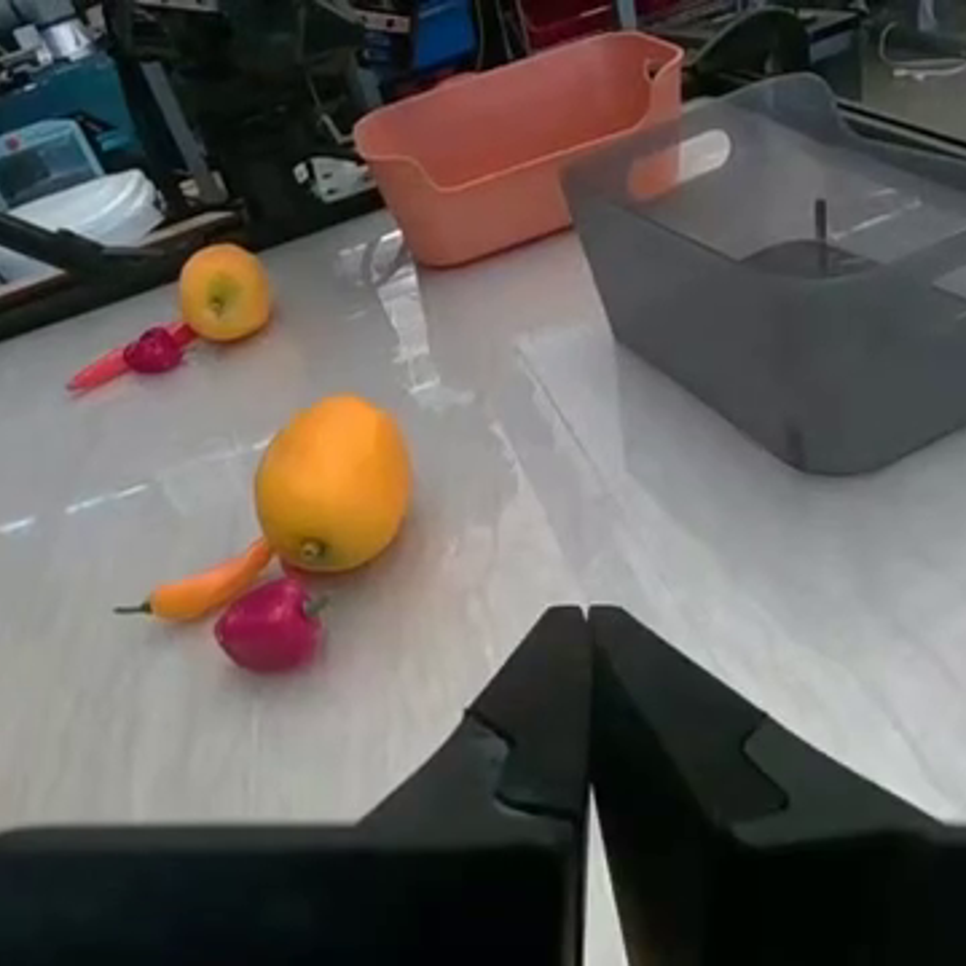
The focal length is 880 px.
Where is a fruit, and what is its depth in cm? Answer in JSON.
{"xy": [334, 481], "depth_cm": 30.7}
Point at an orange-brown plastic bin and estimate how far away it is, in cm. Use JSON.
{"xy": [470, 146], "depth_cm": 62.9}
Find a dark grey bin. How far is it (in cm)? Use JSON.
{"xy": [854, 280], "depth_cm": 24.9}
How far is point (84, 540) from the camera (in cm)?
40.7
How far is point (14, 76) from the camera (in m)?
2.523
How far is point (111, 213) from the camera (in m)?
2.311
